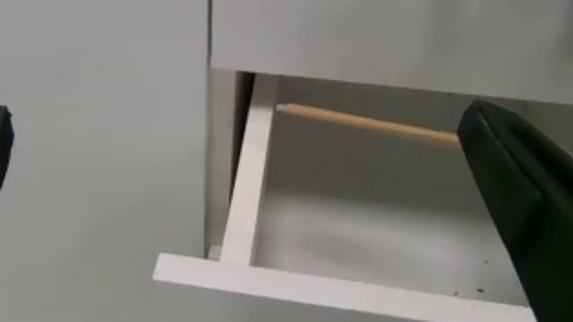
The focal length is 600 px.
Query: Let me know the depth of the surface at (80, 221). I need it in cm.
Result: 52.5 cm.
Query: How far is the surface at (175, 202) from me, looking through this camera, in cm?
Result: 50.3 cm.
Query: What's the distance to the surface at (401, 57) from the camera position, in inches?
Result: 16.0 in.
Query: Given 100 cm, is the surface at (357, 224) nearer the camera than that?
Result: Yes.
